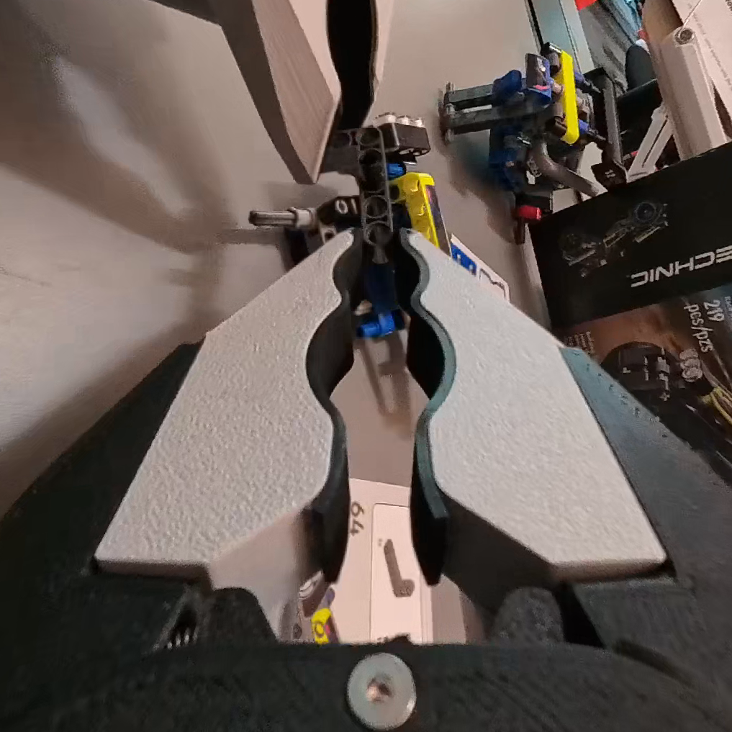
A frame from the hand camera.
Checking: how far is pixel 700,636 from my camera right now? 6.1 centimetres
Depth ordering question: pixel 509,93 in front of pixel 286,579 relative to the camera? nope
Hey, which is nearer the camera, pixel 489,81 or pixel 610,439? pixel 610,439
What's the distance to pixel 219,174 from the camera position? 17.7 centimetres
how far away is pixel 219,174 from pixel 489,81 25.6 centimetres
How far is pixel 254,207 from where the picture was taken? 18.6 centimetres
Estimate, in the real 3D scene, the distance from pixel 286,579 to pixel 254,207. 13.7 centimetres
